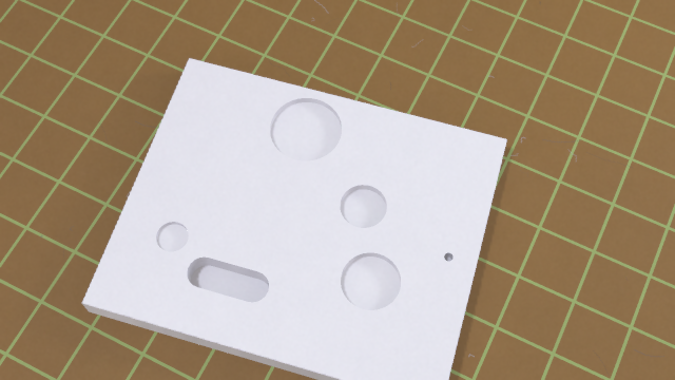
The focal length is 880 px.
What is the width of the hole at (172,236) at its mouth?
Approximately 2 cm
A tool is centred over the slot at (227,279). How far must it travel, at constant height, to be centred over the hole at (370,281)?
Approximately 9 cm
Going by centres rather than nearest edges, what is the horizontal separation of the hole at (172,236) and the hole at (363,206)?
Approximately 12 cm
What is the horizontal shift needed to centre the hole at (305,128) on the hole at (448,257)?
Approximately 13 cm
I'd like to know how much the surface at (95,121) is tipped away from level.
Approximately 0°
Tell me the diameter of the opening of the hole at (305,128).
Approximately 5 cm
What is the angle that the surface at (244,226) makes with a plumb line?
Approximately 90°
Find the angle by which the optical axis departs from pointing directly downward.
Approximately 25°
